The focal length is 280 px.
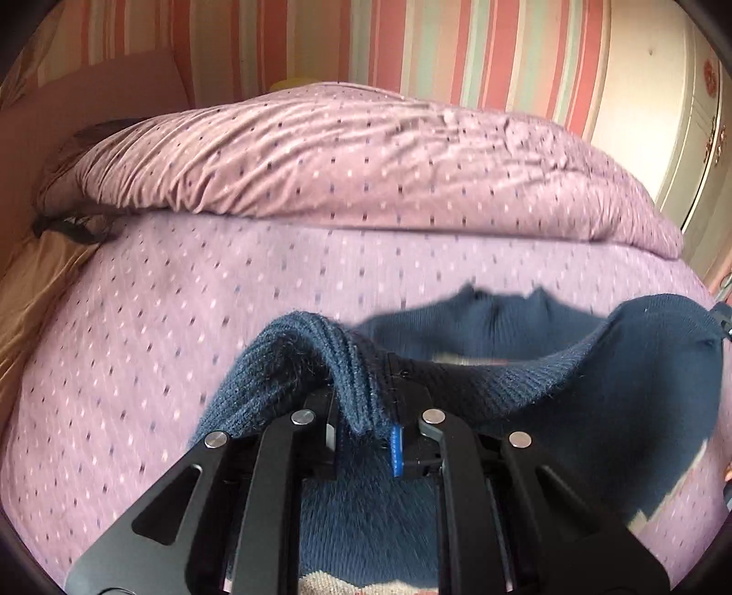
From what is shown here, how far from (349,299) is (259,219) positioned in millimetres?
257

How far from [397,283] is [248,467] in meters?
0.318

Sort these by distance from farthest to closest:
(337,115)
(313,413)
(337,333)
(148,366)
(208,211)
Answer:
(208,211), (337,115), (148,366), (337,333), (313,413)

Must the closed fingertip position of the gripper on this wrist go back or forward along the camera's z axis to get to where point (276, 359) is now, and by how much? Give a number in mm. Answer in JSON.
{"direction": "back", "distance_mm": 25}

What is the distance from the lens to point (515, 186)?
1.390ft

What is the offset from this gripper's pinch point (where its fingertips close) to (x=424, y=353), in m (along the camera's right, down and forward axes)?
(0.059, 0.025, 0.144)

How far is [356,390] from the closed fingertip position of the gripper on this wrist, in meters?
0.030

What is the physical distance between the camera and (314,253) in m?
0.407

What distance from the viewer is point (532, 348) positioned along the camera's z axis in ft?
0.927

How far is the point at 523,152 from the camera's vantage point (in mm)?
495

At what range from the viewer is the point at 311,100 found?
466mm

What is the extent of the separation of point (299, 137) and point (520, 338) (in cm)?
44.0

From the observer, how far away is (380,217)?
432 mm

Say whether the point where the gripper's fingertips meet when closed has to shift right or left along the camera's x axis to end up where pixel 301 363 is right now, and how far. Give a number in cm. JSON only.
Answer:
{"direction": "left", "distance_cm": 2.5}

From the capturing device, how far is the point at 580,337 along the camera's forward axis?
0.288m

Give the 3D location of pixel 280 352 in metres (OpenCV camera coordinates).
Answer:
(-0.034, 0.023, 0.107)

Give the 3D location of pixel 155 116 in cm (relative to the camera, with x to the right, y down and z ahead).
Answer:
(-93.0, -78.7, 80.3)

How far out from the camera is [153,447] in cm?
19.5

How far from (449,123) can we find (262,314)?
52.5 centimetres

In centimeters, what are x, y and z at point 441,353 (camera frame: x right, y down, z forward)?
(7.7, 6.1, 27.7)

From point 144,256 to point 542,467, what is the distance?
555 mm

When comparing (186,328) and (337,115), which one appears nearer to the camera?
(186,328)

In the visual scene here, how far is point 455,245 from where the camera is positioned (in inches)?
17.26

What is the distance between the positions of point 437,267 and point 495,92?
1208mm

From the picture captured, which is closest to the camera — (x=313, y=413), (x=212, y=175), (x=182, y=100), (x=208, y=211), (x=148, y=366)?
(x=313, y=413)

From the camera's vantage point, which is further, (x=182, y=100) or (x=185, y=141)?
(x=182, y=100)

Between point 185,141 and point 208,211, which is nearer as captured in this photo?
point 185,141
